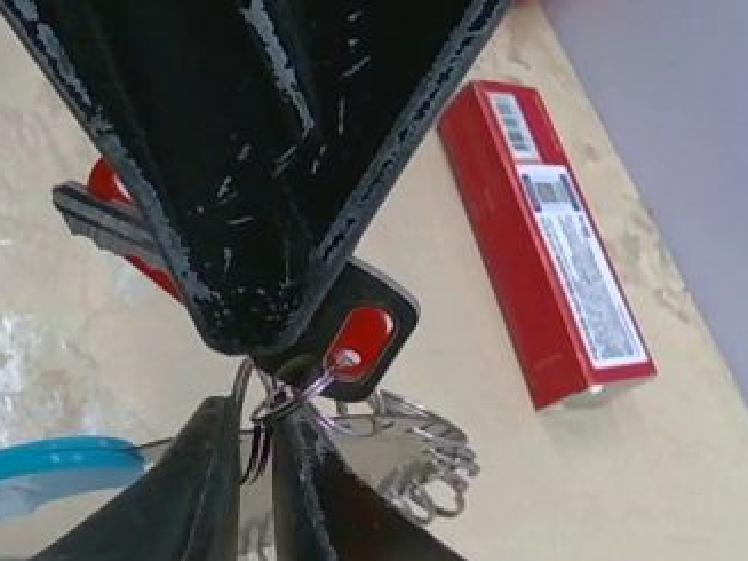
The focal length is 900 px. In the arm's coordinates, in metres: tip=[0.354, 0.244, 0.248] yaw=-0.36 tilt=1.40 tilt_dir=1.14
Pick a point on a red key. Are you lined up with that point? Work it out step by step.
Red key: at (357, 344)
Going straight down, the gripper lands at: (252, 415)
Offset right in the picture ≈ 0.004 m
Offset up in the picture ≈ 0.000 m
Picture right, in the arm's axes = (cos(yaw), sin(yaw)) = (cos(-0.36), sin(-0.36)) = (0.936, -0.352)
Picture up, in the arm's axes = (-sin(yaw), cos(yaw)) = (0.352, 0.936)
Move = offset right × picture right + offset up × picture up = 0.004 × (0.936, -0.352) + 0.000 × (0.352, 0.936) = (0.004, -0.001) m
New position = tip + move = (0.354, 0.244) + (0.004, -0.001) = (0.358, 0.243) m
Distance to move = √(0.004² + (-0.001)²) = 0.004 m
Lined up (within 0.02 m)? 0.004 < 0.02, so yes
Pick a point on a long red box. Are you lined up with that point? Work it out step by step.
Long red box: at (545, 236)
Going straight down, the gripper lands at: (252, 415)
Offset right in the picture ≈ 0.239 m
Offset up in the picture ≈ 0.208 m
Picture right, in the arm's axes = (cos(yaw), sin(yaw)) = (cos(-0.36), sin(-0.36)) = (0.936, -0.352)
Picture up, in the arm's axes = (-sin(yaw), cos(yaw)) = (0.352, 0.936)
Move = offset right × picture right + offset up × picture up = 0.239 × (0.936, -0.352) + 0.208 × (0.352, 0.936) = (0.297, 0.111) m
New position = tip + move = (0.354, 0.244) + (0.297, 0.111) = (0.651, 0.355) m
Distance to move = √(0.297² + 0.111²) = 0.317 m
Lined up (within 0.02 m)? 0.317 ≥ 0.02, so no
